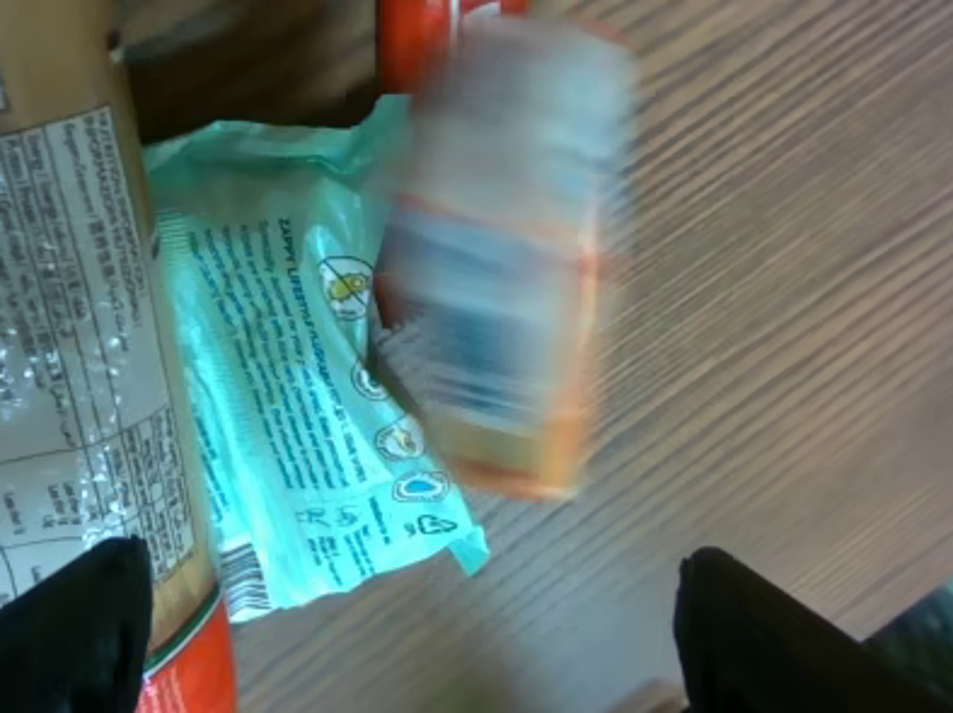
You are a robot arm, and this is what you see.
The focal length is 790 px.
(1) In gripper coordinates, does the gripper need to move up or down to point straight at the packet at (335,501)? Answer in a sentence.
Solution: In the gripper frame, the vertical direction toward the packet at (335,501) is down.
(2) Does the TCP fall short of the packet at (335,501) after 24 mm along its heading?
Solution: Yes
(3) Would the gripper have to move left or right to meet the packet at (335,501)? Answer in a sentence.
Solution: To bring the tool in line with the packet at (335,501), nudge it left.
